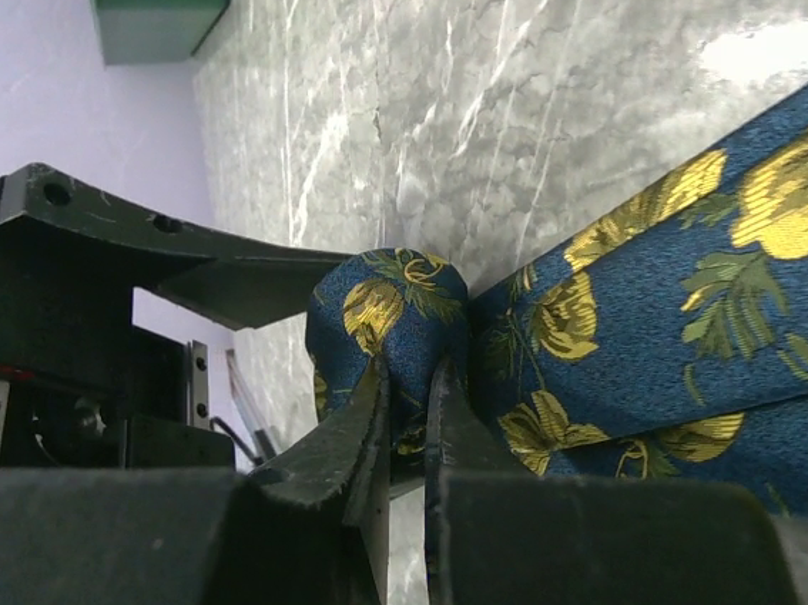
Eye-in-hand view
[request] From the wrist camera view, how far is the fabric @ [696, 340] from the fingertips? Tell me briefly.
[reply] I estimate 8 centimetres.
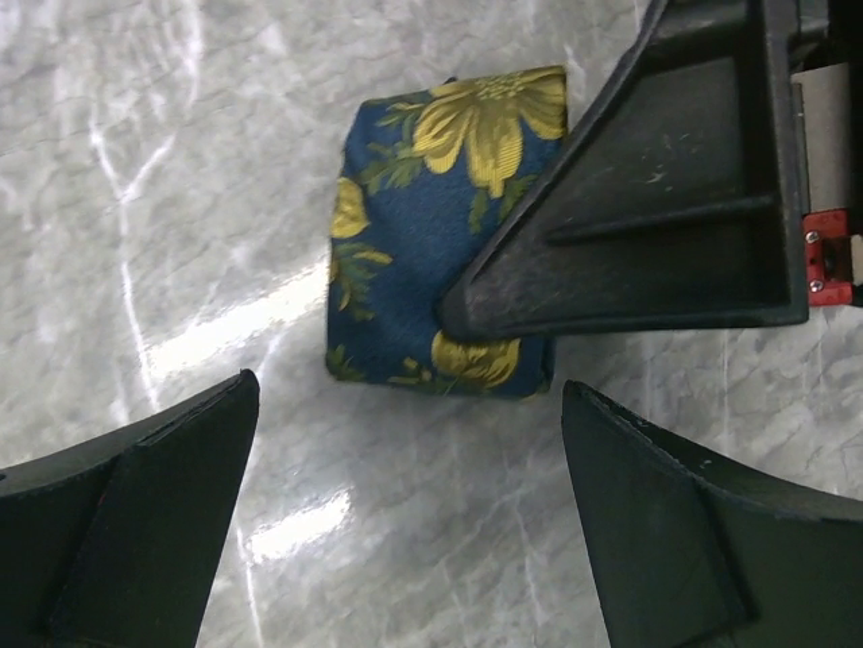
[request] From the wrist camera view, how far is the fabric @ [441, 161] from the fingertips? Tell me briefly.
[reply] I estimate 6 centimetres.
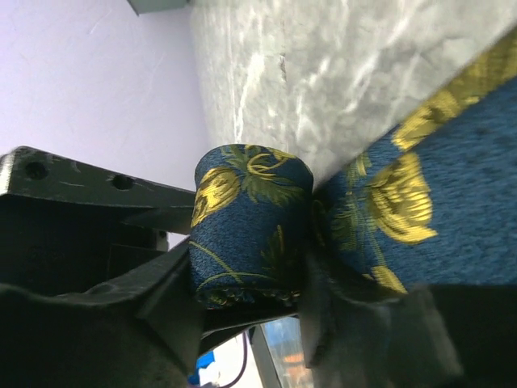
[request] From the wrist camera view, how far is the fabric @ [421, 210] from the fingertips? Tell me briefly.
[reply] I estimate 9 centimetres.
